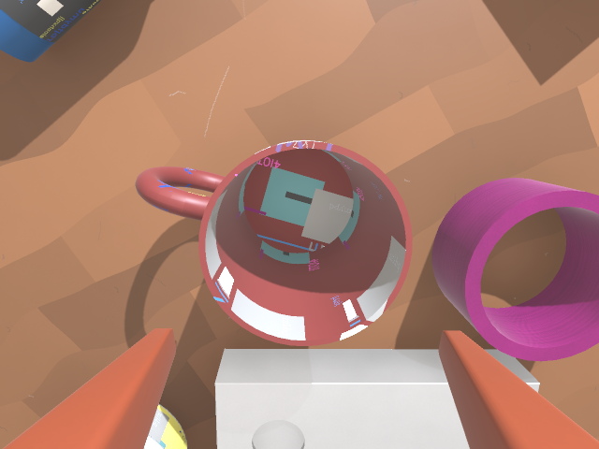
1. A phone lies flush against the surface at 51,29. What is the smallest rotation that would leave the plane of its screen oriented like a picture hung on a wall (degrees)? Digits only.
9
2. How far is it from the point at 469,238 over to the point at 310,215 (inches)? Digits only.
3.4
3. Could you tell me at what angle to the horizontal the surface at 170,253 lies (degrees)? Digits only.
0
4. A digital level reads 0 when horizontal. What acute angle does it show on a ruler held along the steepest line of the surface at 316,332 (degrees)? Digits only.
89
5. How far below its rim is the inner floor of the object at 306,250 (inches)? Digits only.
3.8
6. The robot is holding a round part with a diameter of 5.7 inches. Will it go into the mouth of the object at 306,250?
No
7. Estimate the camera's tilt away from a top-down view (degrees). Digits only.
14
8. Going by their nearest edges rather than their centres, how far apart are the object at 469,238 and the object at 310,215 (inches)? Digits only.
2.0
